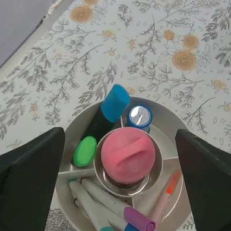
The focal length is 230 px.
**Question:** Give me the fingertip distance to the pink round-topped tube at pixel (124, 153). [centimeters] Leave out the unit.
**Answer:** 2.8

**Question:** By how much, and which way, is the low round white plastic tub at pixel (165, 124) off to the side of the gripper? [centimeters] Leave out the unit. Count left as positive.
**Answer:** -5.3

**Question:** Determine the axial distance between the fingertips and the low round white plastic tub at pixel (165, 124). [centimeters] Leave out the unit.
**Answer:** 8.0

